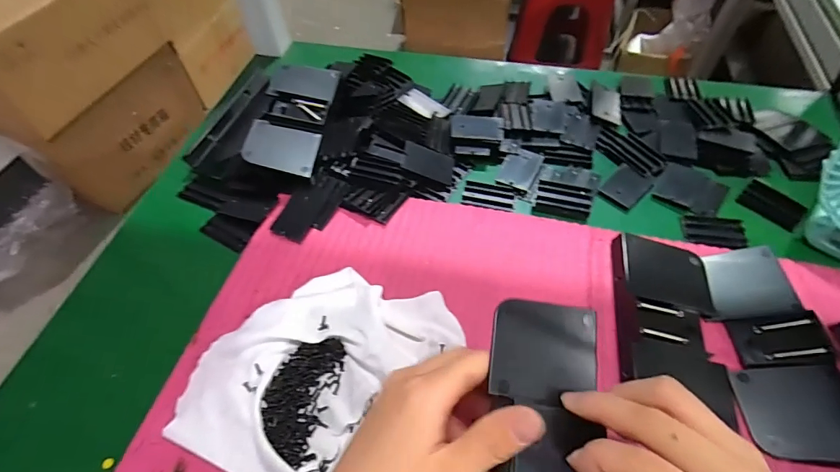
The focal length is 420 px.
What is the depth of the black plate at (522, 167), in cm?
44.8
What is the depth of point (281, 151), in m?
0.42
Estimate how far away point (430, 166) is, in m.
0.44
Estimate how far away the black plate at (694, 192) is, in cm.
43.0
